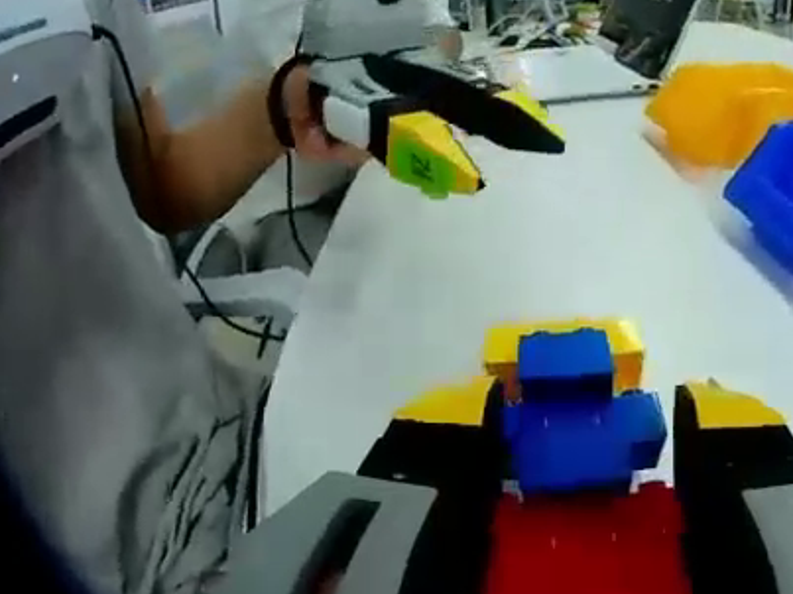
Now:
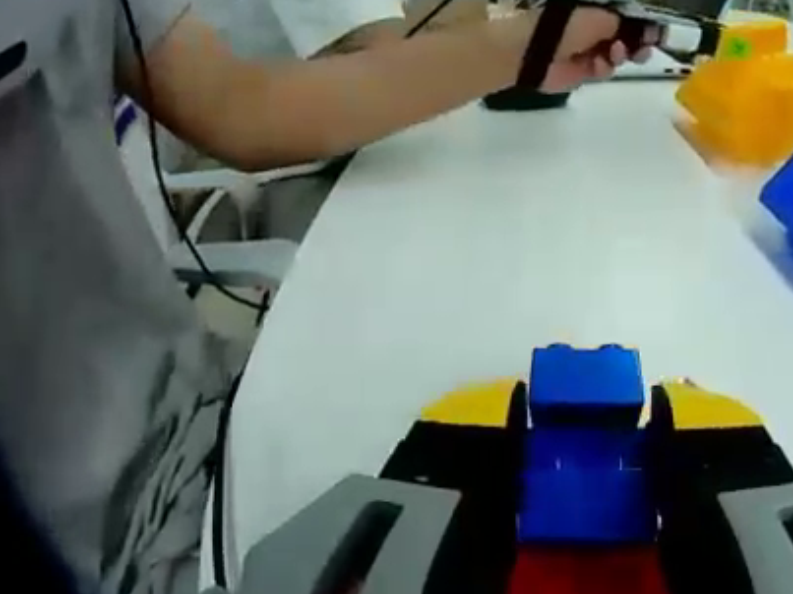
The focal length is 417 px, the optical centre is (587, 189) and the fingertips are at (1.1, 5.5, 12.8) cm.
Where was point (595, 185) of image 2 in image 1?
[573, 197]
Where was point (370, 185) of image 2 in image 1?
[369, 212]
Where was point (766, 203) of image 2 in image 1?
[730, 200]
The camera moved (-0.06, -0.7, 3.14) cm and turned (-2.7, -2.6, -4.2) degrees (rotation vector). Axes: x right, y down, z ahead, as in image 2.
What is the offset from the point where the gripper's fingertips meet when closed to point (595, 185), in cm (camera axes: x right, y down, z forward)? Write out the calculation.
Same point in image 1: (573, 197)
Lens distortion: small
Corrected for the turn = (573, 197) rotated by (2.7, 2.6, 4.2) degrees = (592, 177)
Parallax in y = 177 - 185 = -8 px, too small to triangulate
Estimated depth: about 31.4 cm
Right of the camera = (x - centre x) * depth / focal length = (595 - 587) * 31.4 / 417 = 0.6 cm
Down from the camera = (y - centre y) * depth / focal length = (185 - 189) * 31.4 / 417 = -0.3 cm
From the fingertips = (right, down, depth) - fingertips = (0.6, -0.3, 31.4) - (1.1, 5.5, 12.8) = (-0.5, -5.8, 18.6) cm
Would the fingertips close on that exact spot? no
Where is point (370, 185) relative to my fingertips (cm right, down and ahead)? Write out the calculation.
Same point in image 1: (369, 212)
Lens distortion: too large to triangulate
Estimated depth: about 30.9 cm
Right of the camera: about -17.7 cm
Down from the camera: about -0.3 cm
From the fingertips = (right, down, depth) - fingertips = (-17.7, -0.3, 30.9) - (1.1, 5.5, 12.8) = (-18.8, -5.8, 18.1) cm
Would the fingertips close on that exact spot? no
